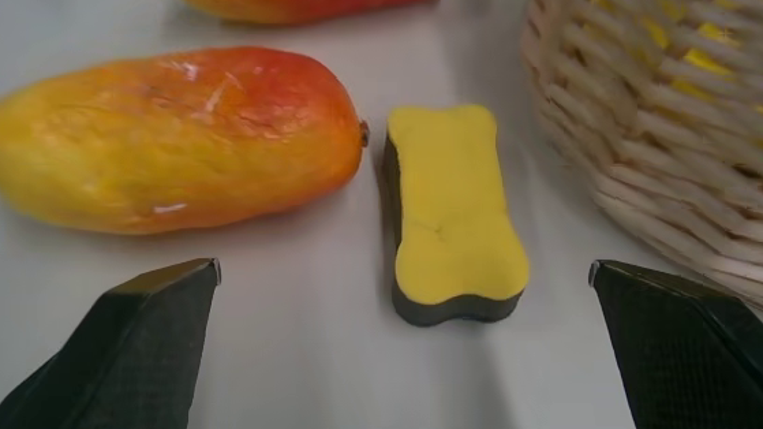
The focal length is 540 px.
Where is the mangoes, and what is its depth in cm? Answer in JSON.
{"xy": [171, 135], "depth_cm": 14.5}
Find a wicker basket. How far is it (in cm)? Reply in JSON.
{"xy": [681, 108], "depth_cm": 13.8}
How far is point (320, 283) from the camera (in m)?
0.169
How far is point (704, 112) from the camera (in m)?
0.134
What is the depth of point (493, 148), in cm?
17.7
